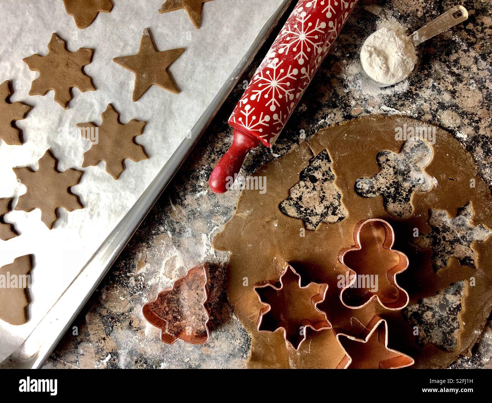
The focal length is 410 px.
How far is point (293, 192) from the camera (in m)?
0.43
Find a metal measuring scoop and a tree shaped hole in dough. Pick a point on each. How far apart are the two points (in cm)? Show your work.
Metal measuring scoop: pixel (429, 34), depth: about 39.8 cm
Tree shaped hole in dough: pixel (315, 195), depth: about 43.0 cm
Offset in the image plane: about 18.9 cm
Depth offset = 43.0 - 39.8 = 3.2 cm
Total distance = sqrt(offset in the image plane^2 + depth offset^2) = sqrt(18.9^2 + 3.2^2) = 19.2 cm
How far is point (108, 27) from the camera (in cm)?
43.2
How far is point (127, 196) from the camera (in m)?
0.43
